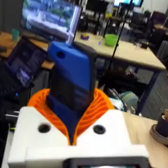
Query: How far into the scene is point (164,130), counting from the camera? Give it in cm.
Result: It's 76.6 cm away.
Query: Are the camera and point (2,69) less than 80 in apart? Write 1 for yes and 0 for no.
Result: 1
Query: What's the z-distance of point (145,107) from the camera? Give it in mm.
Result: Approximately 2624 mm.
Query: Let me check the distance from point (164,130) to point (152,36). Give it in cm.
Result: About 519.1 cm, straight-line.
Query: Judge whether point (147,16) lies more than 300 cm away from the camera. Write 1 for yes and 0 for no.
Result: 1
